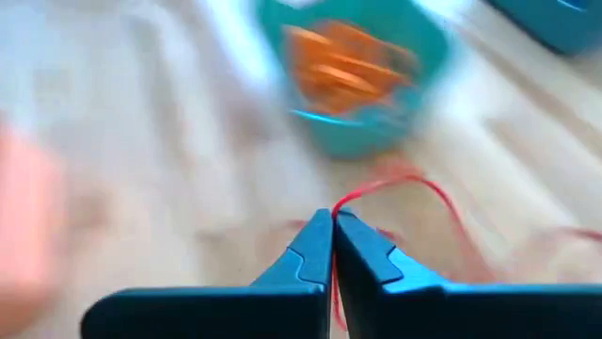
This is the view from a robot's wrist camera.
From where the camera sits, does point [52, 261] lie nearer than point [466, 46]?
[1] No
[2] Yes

2

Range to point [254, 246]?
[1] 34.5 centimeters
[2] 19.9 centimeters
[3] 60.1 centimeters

2

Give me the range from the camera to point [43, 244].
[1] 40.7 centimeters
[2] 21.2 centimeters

2

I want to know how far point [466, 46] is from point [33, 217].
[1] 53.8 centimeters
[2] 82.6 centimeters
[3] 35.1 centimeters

3

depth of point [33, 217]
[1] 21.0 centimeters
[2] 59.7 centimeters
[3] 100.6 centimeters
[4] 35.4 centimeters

1

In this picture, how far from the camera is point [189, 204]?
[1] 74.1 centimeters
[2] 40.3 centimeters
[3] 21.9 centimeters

3

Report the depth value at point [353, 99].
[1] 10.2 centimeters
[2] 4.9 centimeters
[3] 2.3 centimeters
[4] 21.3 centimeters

4

